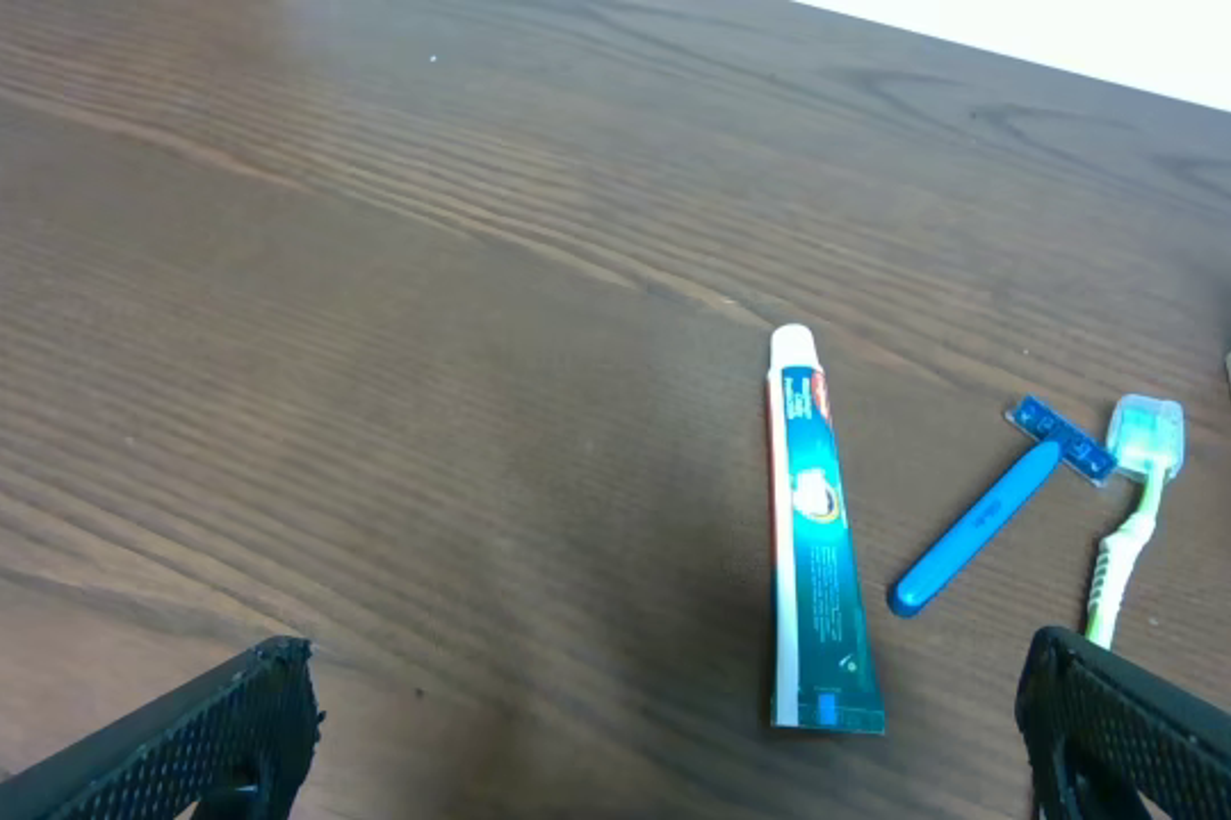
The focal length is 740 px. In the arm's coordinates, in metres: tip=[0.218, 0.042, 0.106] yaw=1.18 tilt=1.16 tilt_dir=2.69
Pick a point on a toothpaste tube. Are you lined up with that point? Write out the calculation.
Toothpaste tube: at (812, 559)
Where the gripper would land, going straight down: below the picture
Gap right in the picture ≈ 0.064 m
Gap up in the picture ≈ 0.077 m
Picture right, in the arm's axes = (cos(yaw), sin(yaw)) = (cos(1.18), sin(1.18)) = (0.381, 0.925)
Picture up, in the arm's axes = (-sin(yaw), cos(yaw)) = (-0.925, 0.381)
Move = gap right · picture right + gap up · picture up = 0.064 · (0.381, 0.925) + 0.077 · (-0.925, 0.381) = (-0.047, 0.089) m
Target = tip + move = (0.218, 0.042) + (-0.047, 0.089) = (0.171, 0.131) m
Distance to move = √((-0.047)² + 0.089²) = 0.101 m
Lined up (within 0.02 m)? 0.101 ≥ 0.02, so no
